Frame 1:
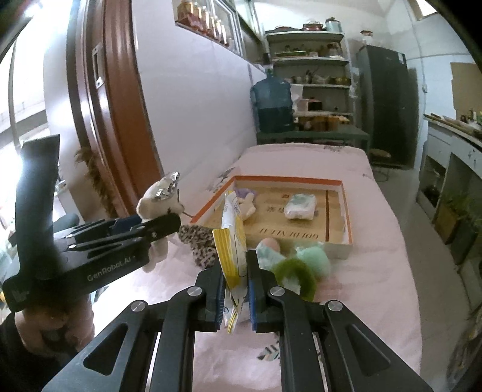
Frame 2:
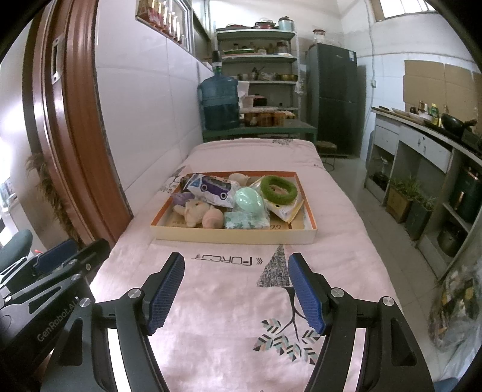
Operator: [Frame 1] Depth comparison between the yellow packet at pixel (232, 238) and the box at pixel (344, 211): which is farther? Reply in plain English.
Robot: It's the box.
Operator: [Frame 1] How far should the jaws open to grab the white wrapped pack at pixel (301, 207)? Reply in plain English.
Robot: Approximately 0.061 m.
